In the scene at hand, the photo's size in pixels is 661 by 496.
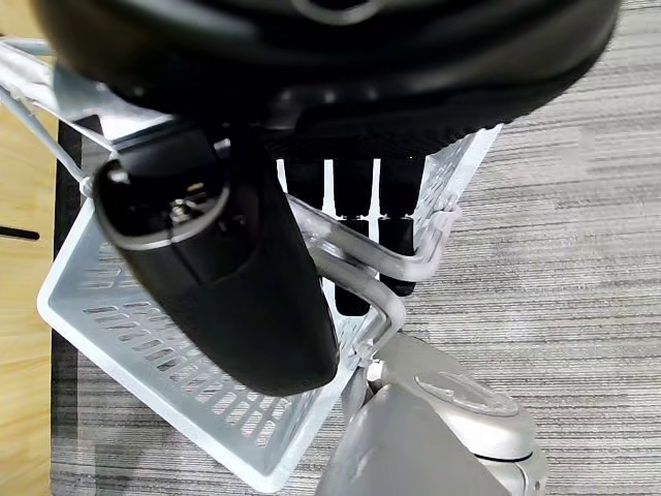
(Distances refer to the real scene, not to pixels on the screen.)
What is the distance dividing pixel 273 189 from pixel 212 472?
68.0cm

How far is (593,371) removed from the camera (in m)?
0.48

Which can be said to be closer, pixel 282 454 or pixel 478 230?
pixel 282 454

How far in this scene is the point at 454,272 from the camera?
20.88 inches

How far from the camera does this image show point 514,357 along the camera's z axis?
1.649 ft

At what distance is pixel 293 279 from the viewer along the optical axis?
2.71 inches

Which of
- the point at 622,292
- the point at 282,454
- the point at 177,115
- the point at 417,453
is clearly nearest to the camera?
the point at 177,115

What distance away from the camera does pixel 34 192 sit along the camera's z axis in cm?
54.5

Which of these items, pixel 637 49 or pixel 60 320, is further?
pixel 637 49

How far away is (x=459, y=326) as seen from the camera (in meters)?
0.52

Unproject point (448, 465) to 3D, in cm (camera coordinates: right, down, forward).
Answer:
(3.7, 6.5, 9.7)

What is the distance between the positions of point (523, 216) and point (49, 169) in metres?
0.85

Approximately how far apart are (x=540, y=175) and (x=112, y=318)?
63.6 cm

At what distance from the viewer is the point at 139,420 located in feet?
1.97

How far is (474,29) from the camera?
4.5 cm

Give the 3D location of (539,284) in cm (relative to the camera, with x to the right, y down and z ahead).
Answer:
(33.9, 4.5, 50.8)

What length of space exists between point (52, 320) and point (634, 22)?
36.60 inches

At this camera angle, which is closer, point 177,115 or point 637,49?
point 177,115

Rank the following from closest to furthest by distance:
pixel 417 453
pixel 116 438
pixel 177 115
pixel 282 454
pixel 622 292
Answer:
pixel 177 115 < pixel 417 453 < pixel 282 454 < pixel 622 292 < pixel 116 438

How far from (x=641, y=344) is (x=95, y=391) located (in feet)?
3.18

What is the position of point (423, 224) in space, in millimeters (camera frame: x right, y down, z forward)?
(45, -16, 150)

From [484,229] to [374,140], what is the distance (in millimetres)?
524

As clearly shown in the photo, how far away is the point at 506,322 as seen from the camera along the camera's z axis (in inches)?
20.07
